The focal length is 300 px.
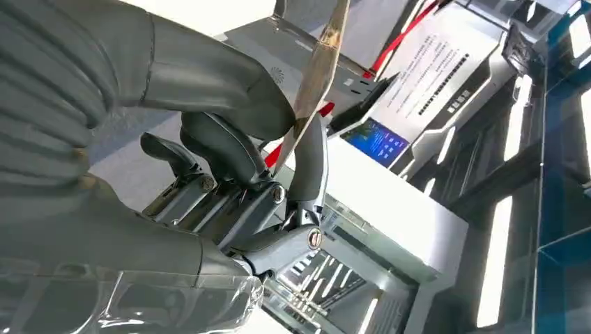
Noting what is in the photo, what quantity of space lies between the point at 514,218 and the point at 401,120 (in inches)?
171.35

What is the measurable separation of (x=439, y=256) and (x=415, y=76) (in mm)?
4243

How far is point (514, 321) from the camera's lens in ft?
6.99

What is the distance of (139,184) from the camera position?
1.99m

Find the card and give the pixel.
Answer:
[319,73]

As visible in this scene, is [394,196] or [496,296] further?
[394,196]

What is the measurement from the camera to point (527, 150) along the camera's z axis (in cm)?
319.6

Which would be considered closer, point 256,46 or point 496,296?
point 256,46

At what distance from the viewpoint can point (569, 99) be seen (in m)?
3.12

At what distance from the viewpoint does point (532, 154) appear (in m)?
3.10

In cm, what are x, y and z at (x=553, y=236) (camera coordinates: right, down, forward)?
(185.0, 47.9, 213.9)

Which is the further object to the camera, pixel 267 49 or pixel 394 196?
pixel 394 196

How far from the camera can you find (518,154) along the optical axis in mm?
3318

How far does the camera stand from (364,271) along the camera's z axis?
3.57 meters

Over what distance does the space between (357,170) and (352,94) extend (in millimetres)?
2160

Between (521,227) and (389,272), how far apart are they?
4.758 feet

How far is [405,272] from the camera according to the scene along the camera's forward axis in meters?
3.37

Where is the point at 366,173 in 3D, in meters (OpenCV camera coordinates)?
(0.827, 0.047, 3.510)
